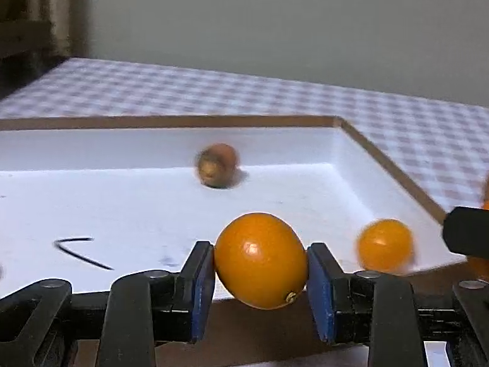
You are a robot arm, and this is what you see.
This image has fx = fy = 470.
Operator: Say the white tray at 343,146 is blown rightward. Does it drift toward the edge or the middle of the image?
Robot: the edge
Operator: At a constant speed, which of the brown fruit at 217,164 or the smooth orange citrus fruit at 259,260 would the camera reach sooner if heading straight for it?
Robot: the smooth orange citrus fruit
